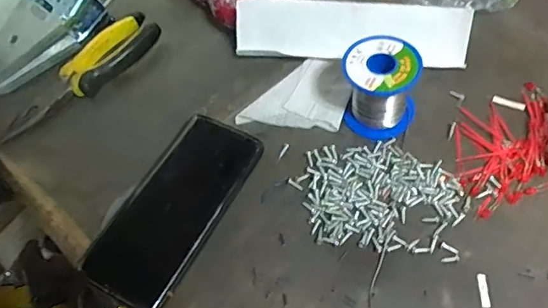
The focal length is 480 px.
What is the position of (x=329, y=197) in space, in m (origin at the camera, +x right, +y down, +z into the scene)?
(0.046, 0.036, 0.390)

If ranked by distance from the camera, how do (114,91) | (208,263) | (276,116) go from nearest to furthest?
(208,263) < (276,116) < (114,91)

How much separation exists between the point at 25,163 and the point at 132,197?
4.50 inches

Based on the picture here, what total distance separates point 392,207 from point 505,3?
261 mm

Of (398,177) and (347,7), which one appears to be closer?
(398,177)

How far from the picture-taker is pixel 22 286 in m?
1.13

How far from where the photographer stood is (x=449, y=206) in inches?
14.80

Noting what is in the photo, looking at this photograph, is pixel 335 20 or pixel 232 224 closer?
pixel 232 224

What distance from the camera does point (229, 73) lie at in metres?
0.48

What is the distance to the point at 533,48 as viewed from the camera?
453mm

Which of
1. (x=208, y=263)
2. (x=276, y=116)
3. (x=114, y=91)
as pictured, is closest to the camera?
(x=208, y=263)

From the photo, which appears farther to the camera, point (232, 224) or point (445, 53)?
point (445, 53)

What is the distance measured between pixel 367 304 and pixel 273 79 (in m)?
0.23

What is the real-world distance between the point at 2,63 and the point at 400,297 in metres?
0.42

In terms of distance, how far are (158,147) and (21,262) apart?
946mm

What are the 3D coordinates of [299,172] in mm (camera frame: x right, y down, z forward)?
(22, 15, 406)

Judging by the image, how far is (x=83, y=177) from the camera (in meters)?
0.44

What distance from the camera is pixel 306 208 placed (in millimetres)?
390

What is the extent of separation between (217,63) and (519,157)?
0.30m

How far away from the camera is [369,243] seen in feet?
1.21

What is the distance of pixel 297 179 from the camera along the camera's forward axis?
0.40m

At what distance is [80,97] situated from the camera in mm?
472

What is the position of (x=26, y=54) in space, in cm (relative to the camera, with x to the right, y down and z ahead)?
(-23.2, -9.4, 47.0)
